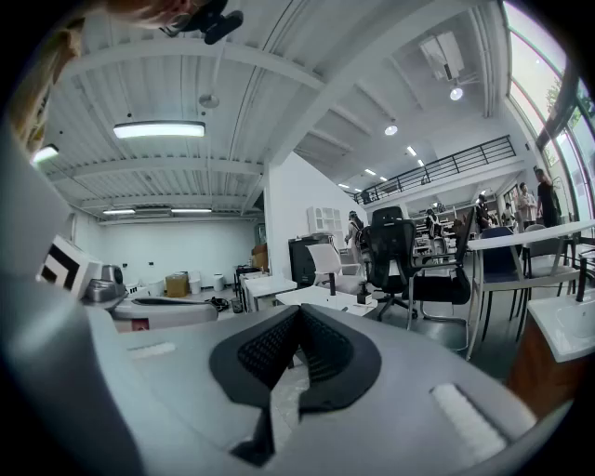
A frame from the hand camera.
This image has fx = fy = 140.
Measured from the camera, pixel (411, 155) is 4.75 metres away.
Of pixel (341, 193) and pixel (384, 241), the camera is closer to pixel (384, 241).
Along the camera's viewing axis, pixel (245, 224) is 5.24 metres out.
